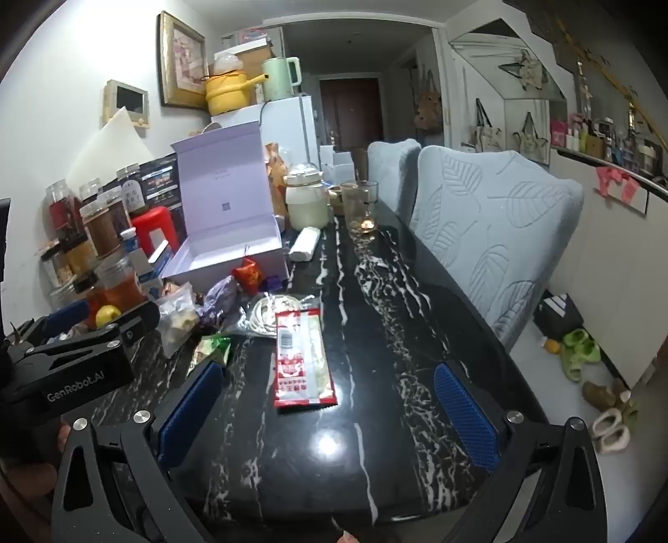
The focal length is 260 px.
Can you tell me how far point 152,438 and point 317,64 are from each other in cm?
380.9

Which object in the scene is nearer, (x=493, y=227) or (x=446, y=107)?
(x=493, y=227)

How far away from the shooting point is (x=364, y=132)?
3483 mm

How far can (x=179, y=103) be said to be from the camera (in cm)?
74.4

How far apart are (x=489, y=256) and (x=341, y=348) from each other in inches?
11.64

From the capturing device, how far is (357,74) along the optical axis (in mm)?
2897

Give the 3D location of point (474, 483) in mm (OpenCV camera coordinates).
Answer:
(116, 157, 133)

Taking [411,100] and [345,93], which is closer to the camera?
[411,100]

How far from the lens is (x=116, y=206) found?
35.0cm

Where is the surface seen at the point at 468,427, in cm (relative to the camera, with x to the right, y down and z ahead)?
(5.0, 5.1, 7.1)

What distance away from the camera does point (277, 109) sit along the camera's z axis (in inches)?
39.59

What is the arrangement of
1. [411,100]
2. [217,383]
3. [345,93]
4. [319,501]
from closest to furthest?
[217,383]
[319,501]
[411,100]
[345,93]

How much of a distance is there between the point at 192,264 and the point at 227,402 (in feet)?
1.325

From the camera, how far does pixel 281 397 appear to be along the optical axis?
0.226 metres

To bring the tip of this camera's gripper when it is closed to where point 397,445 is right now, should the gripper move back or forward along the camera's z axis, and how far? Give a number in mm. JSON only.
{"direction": "forward", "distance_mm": 51}

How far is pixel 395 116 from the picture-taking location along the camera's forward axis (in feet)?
10.029

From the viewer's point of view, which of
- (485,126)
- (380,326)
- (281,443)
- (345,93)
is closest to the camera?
(281,443)

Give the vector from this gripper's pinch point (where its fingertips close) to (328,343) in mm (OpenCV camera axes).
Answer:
(-1, 32, 166)

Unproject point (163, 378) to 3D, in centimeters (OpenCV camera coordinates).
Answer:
(-20.8, 11.8, 26.1)

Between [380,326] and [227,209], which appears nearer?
[380,326]

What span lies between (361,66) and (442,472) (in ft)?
13.283

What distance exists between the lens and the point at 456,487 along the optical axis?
0.135m

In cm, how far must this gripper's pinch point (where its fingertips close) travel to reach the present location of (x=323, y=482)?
12.3

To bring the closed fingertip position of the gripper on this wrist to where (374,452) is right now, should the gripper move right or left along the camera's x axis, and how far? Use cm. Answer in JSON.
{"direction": "right", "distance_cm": 3.6}

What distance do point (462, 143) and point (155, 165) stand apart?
82.01 inches

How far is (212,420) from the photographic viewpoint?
213mm

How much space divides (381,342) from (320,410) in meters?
0.108
